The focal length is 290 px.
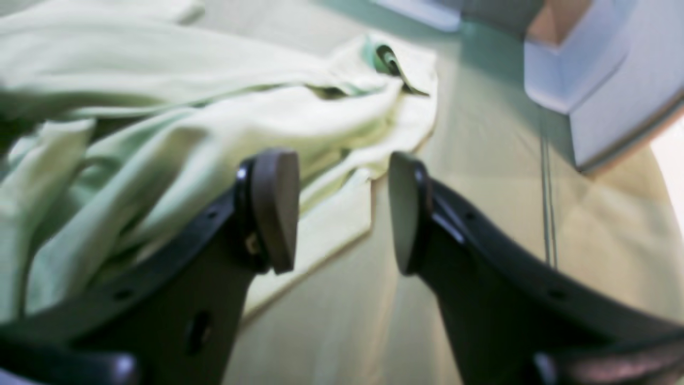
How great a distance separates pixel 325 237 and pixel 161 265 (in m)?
0.171

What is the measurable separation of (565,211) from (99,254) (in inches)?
15.38

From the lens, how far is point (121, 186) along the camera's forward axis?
175 mm

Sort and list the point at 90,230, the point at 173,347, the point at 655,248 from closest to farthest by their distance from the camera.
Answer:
the point at 173,347, the point at 90,230, the point at 655,248

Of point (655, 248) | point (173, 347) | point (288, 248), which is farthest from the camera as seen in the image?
point (655, 248)

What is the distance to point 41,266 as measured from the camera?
166 millimetres

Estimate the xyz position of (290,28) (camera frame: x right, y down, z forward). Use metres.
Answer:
(-0.065, -0.204, 0.360)

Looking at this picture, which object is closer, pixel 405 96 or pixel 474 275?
pixel 474 275

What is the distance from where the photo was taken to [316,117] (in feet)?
0.892

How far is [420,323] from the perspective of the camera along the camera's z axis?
0.216 m

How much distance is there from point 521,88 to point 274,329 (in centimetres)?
42.3

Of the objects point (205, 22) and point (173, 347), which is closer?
point (173, 347)

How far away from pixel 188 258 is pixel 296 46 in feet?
1.101

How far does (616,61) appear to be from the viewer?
1.106 feet

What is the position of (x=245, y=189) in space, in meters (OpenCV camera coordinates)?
(-0.028, -0.001, 0.084)

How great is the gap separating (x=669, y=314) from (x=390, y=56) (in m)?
0.370

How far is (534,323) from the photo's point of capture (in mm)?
53

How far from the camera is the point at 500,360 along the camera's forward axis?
0.204 ft

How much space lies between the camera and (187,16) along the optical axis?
0.332 metres

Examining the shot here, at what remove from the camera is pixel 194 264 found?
0.216 feet

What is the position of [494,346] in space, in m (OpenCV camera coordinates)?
(0.033, 0.034, 0.064)

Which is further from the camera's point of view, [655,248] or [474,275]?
[655,248]

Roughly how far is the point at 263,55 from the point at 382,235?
223 millimetres
